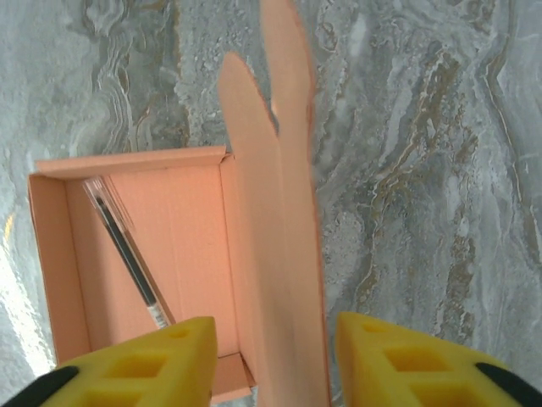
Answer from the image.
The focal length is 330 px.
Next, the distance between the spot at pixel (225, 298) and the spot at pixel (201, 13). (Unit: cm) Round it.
approximately 20cm
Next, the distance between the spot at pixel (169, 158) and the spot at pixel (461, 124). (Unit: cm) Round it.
approximately 25cm
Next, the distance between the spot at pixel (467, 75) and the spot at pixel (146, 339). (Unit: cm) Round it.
approximately 32cm
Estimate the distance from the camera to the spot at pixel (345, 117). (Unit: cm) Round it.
approximately 26cm
